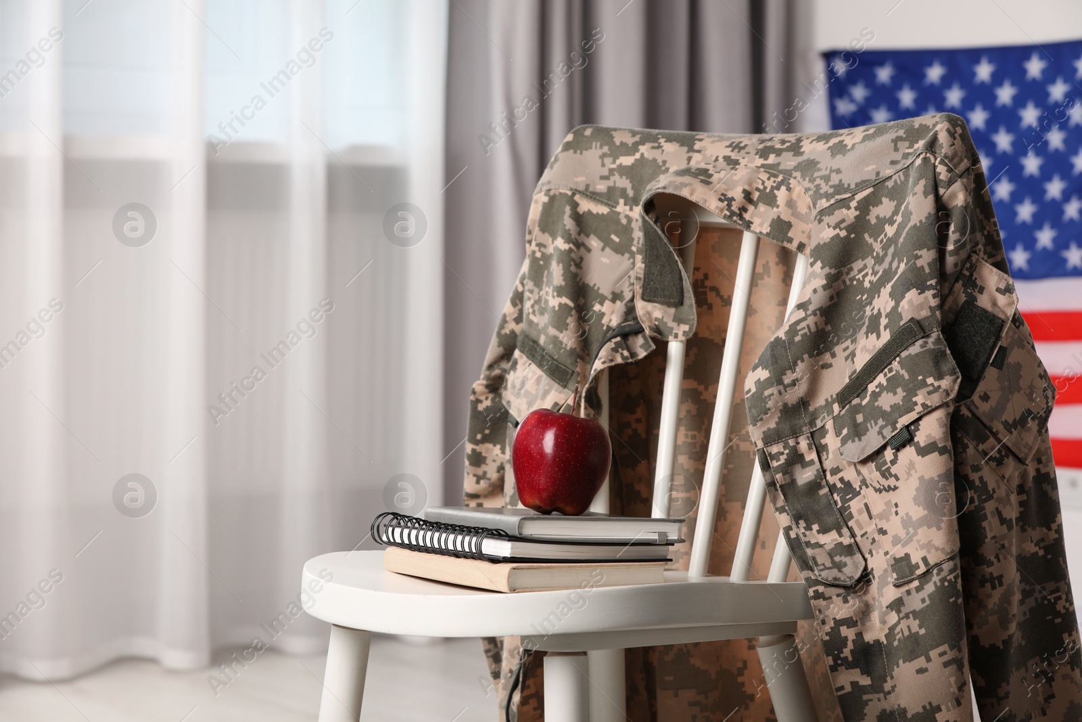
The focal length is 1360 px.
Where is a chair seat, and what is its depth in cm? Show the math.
Location: (531, 612)
Edges: (315, 599), (809, 607)
Span in the image = √((809 − 315)² + (607 − 599)²) = 494 px
Actual span ≈ 34.6 cm
Distance = focal length × actual span / span in the image = 1360 × 34.6 / 494 = 95.3 cm
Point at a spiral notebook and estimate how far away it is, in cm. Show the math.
Location: (500, 543)
Edges: (372, 532), (667, 557)
Span in the image = √((667 − 372)² + (557 − 532)²) = 296 px
Actual span ≈ 21.2 cm
Distance = focal length × actual span / span in the image = 1360 × 21.2 / 296 = 97.4 cm
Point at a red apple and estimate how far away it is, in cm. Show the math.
Location: (560, 460)
Edges: (550, 513), (576, 388)
Span in the image = √((576 − 550)² + (513 − 388)²) = 128 px
Actual span ≈ 9.7 cm
Distance = focal length × actual span / span in the image = 1360 × 9.7 / 128 = 103.1 cm
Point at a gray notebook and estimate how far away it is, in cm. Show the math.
Location: (560, 524)
Edges: (425, 513), (679, 532)
Span in the image = √((679 − 425)² + (532 − 513)²) = 255 px
Actual span ≈ 18.4 cm
Distance = focal length × actual span / span in the image = 1360 × 18.4 / 255 = 98.1 cm
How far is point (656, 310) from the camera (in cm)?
117.0
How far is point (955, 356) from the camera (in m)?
1.037
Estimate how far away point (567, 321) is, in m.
1.204
